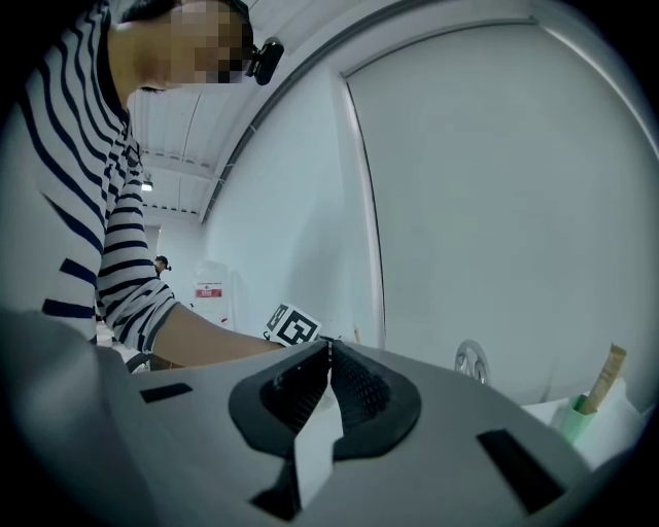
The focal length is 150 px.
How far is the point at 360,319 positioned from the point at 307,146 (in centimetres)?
72.0

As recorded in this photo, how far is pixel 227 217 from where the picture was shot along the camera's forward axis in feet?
4.66

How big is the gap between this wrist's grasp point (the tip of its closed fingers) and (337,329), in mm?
348

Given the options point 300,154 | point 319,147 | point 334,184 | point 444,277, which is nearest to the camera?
point 444,277

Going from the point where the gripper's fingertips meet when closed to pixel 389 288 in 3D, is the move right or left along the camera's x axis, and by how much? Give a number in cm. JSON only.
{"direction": "right", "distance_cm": 20.2}

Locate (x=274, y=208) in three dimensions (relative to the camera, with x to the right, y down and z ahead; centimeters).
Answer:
(-27.7, -26.6, 71.6)

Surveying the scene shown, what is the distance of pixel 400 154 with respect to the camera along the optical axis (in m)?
0.49

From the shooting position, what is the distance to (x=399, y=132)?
49.0cm

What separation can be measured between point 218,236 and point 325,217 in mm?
1774

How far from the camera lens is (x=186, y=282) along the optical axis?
2.63 m

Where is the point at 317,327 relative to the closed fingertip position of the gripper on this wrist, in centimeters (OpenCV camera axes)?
(-1.5, 5.8, 14.6)

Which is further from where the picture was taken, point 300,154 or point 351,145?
point 300,154

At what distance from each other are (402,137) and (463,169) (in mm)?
277

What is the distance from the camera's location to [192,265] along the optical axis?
275.1cm

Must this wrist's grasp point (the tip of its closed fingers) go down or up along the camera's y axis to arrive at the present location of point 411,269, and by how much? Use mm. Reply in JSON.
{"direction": "up", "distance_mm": 32}

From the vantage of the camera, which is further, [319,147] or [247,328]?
[247,328]

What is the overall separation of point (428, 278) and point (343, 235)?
284 mm

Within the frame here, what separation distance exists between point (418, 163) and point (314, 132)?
45.6cm

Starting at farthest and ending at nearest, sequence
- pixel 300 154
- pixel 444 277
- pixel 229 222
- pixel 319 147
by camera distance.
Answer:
pixel 229 222, pixel 300 154, pixel 319 147, pixel 444 277

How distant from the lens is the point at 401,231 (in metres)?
0.48

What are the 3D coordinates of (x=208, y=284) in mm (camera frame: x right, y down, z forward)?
(-823, 149, 885)

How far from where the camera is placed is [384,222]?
0.52 meters

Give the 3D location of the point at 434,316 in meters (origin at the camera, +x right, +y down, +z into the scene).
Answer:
(0.302, 0.158, 0.394)

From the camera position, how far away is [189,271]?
8.875 feet

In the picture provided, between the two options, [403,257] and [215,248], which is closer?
[403,257]

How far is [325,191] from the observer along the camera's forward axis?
0.49 m

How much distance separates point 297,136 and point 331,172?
42.7 centimetres
